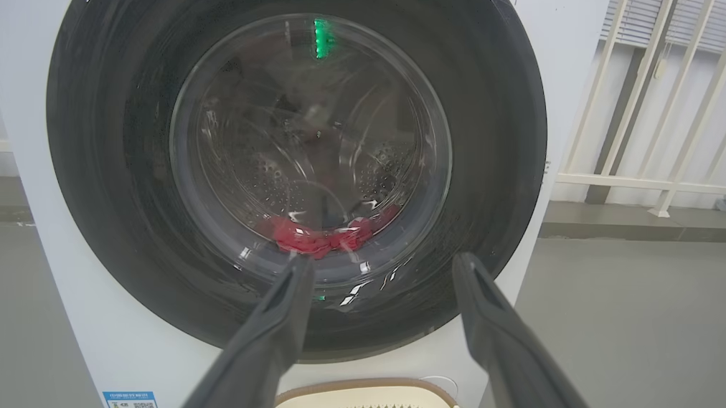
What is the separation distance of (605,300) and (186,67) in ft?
4.04

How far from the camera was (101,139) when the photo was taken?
1.130 ft

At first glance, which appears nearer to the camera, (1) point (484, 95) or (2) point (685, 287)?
(1) point (484, 95)

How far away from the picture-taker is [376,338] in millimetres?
443

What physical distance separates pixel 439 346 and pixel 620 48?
1.54 metres

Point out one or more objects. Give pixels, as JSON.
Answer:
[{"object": "glass", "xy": [322, 237]}]

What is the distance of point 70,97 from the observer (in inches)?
12.48

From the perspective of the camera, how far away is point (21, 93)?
340 mm

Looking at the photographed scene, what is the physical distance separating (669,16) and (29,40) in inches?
70.82

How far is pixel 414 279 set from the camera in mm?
439

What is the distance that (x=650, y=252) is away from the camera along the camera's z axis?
53.61 inches

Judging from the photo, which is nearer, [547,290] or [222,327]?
[222,327]

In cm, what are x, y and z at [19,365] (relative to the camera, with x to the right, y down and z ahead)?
(-69.7, 32.5, 68.4)

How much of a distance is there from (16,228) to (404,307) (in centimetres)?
149.5

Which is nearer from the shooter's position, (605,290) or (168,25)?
(168,25)

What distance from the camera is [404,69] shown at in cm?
37.5

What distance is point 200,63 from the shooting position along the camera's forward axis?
352mm

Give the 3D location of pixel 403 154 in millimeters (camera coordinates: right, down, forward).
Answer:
(53, -62, 451)
